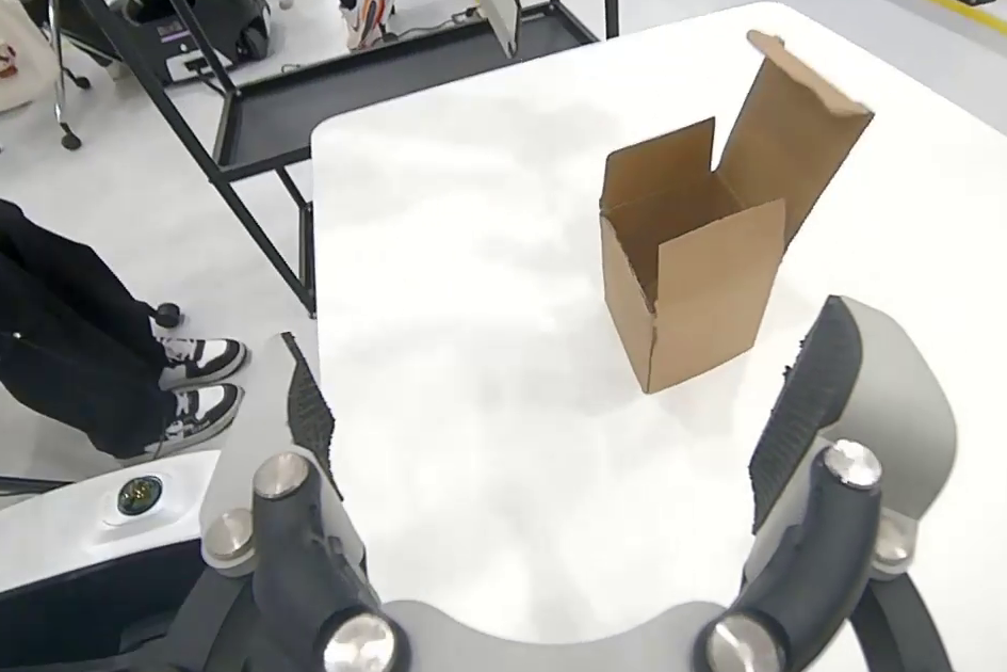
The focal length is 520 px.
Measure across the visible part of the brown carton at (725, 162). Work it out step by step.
Real size ≈ 18.6 cm
Edges: (627, 353), (784, 50)
Apparent size = √((784 - 627)² + (353 - 50)²) = 341 px
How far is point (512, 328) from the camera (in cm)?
36.2
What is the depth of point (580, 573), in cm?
25.8
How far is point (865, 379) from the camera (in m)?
0.081
